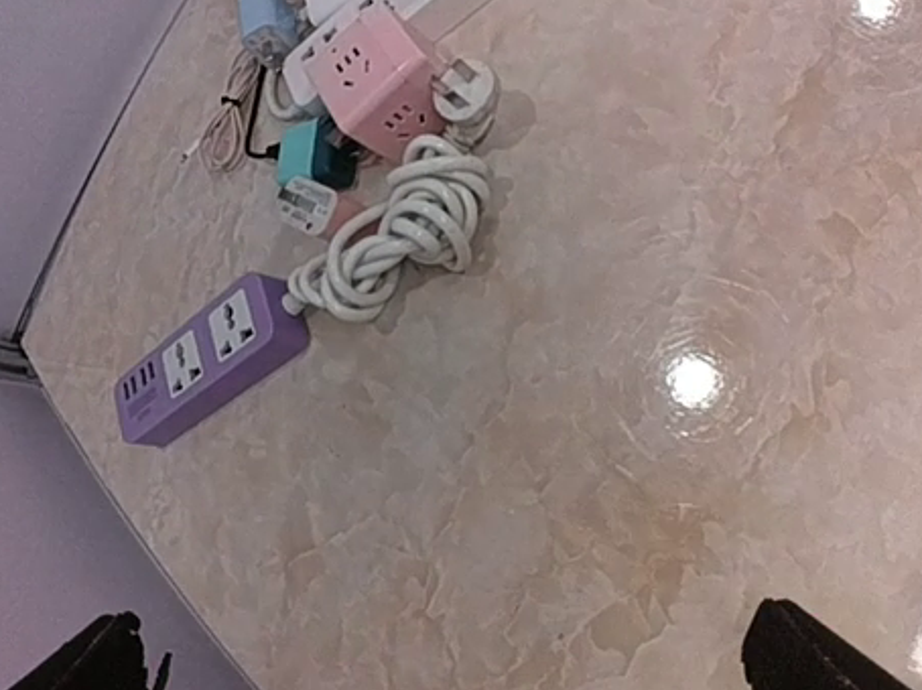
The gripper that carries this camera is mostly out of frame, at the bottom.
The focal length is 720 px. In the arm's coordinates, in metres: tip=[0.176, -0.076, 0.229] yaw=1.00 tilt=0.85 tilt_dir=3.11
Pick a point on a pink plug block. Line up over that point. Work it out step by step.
Pink plug block: pixel (372, 72)
Going straight down, the gripper lands at: (710, 526)
Offset right in the image ≈ -0.134 m
Offset up in the image ≈ 0.230 m
Image right, in the arm's axes = (cos(yaw), sin(yaw)) = (cos(1.00), sin(1.00)) = (0.540, 0.841)
Image up, in the arm's axes = (-sin(yaw), cos(yaw)) = (-0.841, 0.540)
Move = offset right · image right + offset up · image up = -0.134 · (0.540, 0.841) + 0.230 · (-0.841, 0.540) = (-0.266, 0.012) m
Target = tip + move = (0.176, -0.076) + (-0.266, 0.012) = (-0.090, -0.064) m
Length of the move = √((-0.266)² + 0.012²) = 0.266 m
Lined up before moving (within 0.02 m)? 0.266 ≥ 0.02, so no
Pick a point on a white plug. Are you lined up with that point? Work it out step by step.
White plug: pixel (466, 92)
Going straight down, the gripper lands at: (710, 526)
Offset right in the image ≈ -0.090 m
Offset up in the image ≈ 0.213 m
Image right, in the arm's axes = (cos(yaw), sin(yaw)) = (cos(1.00), sin(1.00)) = (0.540, 0.841)
Image up, in the arm's axes = (-sin(yaw), cos(yaw)) = (-0.841, 0.540)
Move = offset right · image right + offset up · image up = -0.090 · (0.540, 0.841) + 0.213 · (-0.841, 0.540) = (-0.228, 0.039) m
Target = tip + move = (0.176, -0.076) + (-0.228, 0.039) = (-0.052, -0.037) m
Length of the move = √((-0.228)² + 0.039²) = 0.231 m
Lined up (within 0.02 m)? 0.231 ≥ 0.02, so no
